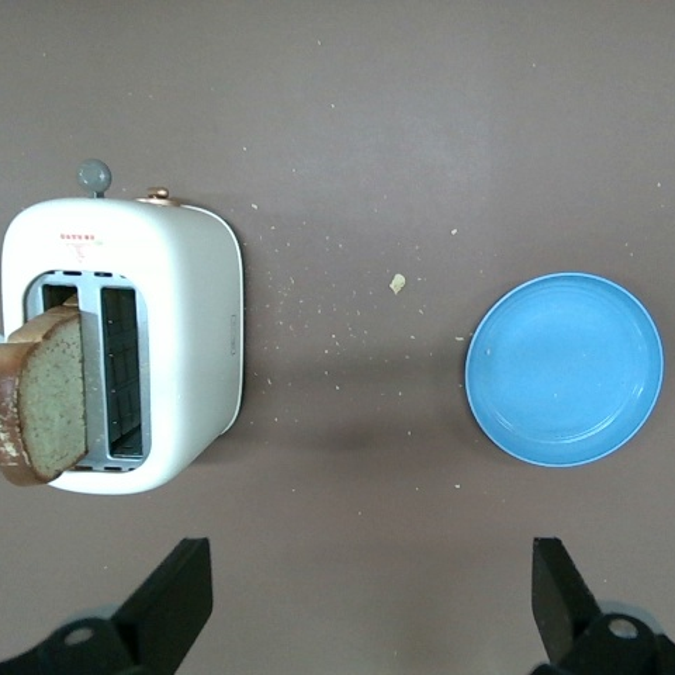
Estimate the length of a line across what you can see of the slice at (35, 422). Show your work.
Actual size: about 10.6 cm
Edges: (30, 320), (38, 483)
Size in the image = sqrt((38 - 30)^2 + (483 - 320)^2) = 163 px
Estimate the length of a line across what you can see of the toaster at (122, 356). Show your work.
Actual size: about 21.6 cm
Edges: (122, 200), (122, 492)
Size in the image = 492 - 200 = 292 px
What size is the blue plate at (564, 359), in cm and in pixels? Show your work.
Actual size: about 19.7 cm
Edges: (466, 369), (663, 369)
Size in the image = 663 - 466 = 197 px
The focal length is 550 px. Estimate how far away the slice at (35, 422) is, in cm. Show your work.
Depth = focal length * actual size / size in the image = 550 * 10.6 / 163 = 35.8 cm
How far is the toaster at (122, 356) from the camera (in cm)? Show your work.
Depth = focal length * actual size / size in the image = 550 * 21.6 / 292 = 40.7 cm
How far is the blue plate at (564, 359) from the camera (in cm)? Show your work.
Depth = focal length * actual size / size in the image = 550 * 19.7 / 197 = 55.0 cm
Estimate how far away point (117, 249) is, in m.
0.38
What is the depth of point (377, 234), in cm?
53.8
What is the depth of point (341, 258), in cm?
54.1
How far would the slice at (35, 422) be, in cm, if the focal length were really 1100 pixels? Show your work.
Depth = focal length * actual size / size in the image = 1100 * 10.6 / 163 = 71.5 cm
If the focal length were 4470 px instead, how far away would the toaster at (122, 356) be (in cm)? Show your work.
Depth = focal length * actual size / size in the image = 4470 * 21.6 / 292 = 330.7 cm
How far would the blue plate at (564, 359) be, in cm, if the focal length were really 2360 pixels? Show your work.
Depth = focal length * actual size / size in the image = 2360 * 19.7 / 197 = 236.0 cm
